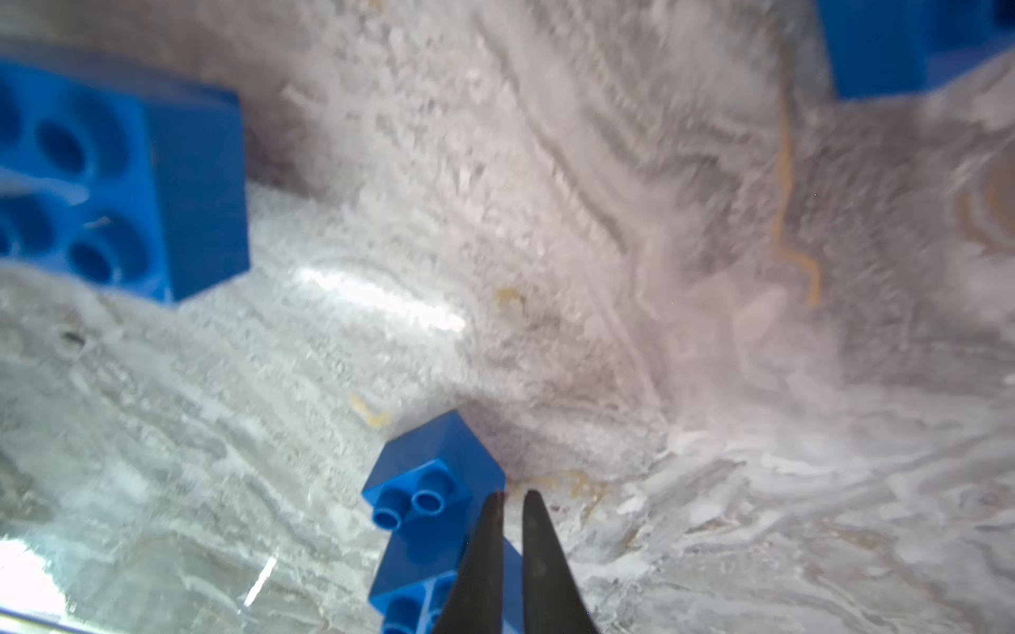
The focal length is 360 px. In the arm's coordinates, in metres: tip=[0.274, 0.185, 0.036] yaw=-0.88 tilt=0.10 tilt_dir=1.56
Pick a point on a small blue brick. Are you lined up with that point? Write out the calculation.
Small blue brick: at (125, 203)
Going straight down, the gripper lands at: (516, 438)
Error right in the image ≈ -0.060 m
Error up in the image ≈ 0.076 m
Image right, in the arm's axes = (cos(yaw), sin(yaw)) = (cos(-0.88), sin(-0.88)) = (0.637, -0.771)
Image up, in the arm's axes = (-sin(yaw), cos(yaw)) = (0.771, 0.637)
Move = error right * image right + error up * image up = -0.060 * (0.637, -0.771) + 0.076 * (0.771, 0.637) = (0.020, 0.095) m
Target = tip + move = (0.274, 0.185) + (0.020, 0.095) = (0.294, 0.280) m
Length of the move = sqrt(0.020^2 + 0.095^2) = 0.097 m
Lined up (within 0.02 m)? 0.097 >= 0.02, so no
